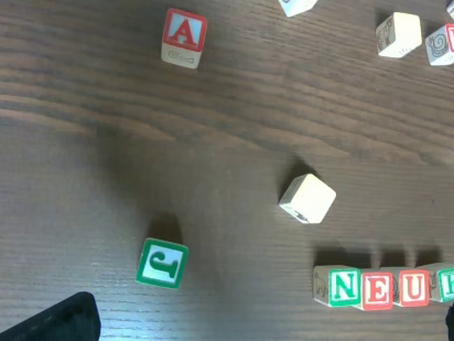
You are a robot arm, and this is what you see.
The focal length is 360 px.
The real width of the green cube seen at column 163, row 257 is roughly 3.0 cm.
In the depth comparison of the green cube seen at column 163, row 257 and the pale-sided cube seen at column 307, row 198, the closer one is the green cube.
